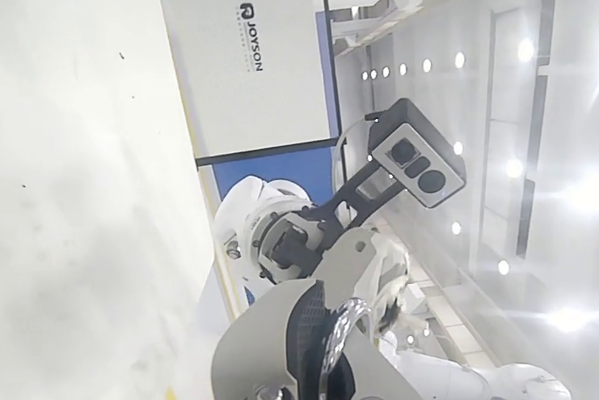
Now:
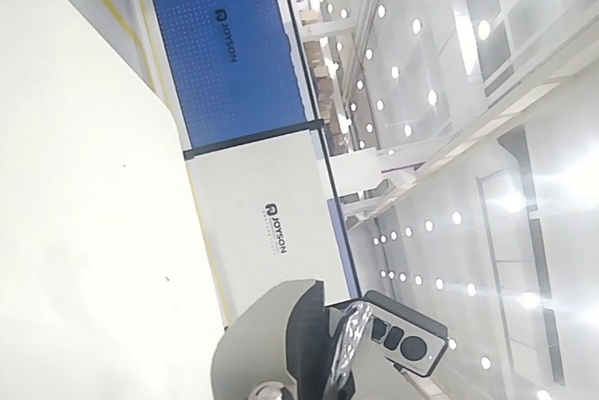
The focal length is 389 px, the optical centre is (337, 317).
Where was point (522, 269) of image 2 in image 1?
[515, 132]
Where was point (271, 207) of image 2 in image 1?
[247, 8]
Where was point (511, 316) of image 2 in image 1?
[491, 183]
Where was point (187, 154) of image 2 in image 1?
out of view
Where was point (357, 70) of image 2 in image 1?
out of view
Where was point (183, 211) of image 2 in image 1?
out of view
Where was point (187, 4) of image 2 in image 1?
out of view
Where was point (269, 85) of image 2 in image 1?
out of view
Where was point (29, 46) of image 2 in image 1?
out of view
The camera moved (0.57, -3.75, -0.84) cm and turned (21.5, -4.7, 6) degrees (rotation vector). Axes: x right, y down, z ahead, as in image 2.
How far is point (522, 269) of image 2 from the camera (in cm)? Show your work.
Same point in image 1: (515, 132)
Lens distortion: small
With the camera's turn undone = (515, 132) rotated by (-21.5, 4.7, -6) degrees = (522, 269)
Disparity in x = 522 − 522 = 0 px, too small to triangulate
Depth ≈ 520.0 cm
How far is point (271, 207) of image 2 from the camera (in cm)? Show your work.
Same point in image 1: (247, 8)
Lens distortion: too large to triangulate
Depth ≈ 312.6 cm
